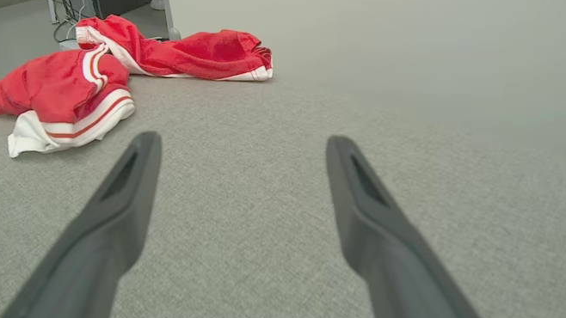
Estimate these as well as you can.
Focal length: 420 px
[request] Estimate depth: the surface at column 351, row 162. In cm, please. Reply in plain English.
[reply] From where the picture was taken, the surface at column 351, row 162 is about 9.6 cm away.
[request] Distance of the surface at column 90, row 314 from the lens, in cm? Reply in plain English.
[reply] The range from the camera to the surface at column 90, row 314 is 6.6 cm.
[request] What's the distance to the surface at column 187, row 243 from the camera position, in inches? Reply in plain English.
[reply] From the viewpoint of this photo, the surface at column 187, row 243 is 10.2 in away.
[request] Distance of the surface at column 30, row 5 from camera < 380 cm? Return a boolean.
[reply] true
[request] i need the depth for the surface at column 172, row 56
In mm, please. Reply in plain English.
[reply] The surface at column 172, row 56 appears at a camera distance of 494 mm.
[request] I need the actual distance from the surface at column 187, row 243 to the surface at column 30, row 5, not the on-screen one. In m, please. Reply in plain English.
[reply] The estimated distance from the surface at column 30, row 5 to the surface at column 187, row 243 is 2.830 m.
